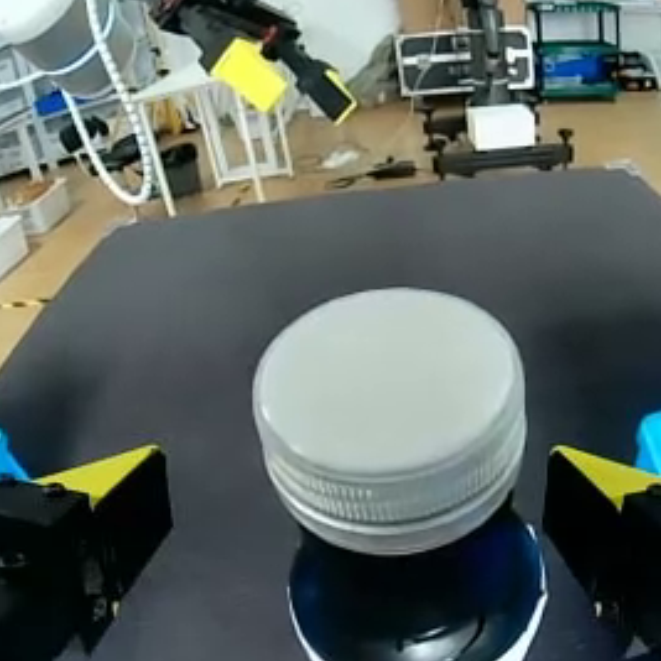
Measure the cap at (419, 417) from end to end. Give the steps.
Real size ≈ 3.4 cm
Opposite edges: (263, 440), (523, 403)
Size in pixels = √((523 − 263)² + (440 − 403)²) = 263 px
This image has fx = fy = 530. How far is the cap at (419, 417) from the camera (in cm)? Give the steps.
Distance from the camera = focal length × real size / size in pixels = 530 × 3.4 / 263 = 6.9 cm
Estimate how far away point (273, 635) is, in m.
0.203
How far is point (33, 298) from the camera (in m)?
2.067
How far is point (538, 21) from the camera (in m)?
3.445
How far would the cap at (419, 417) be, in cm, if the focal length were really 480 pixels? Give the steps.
Distance from the camera = focal length × real size / size in pixels = 480 × 3.4 / 263 = 6.2 cm
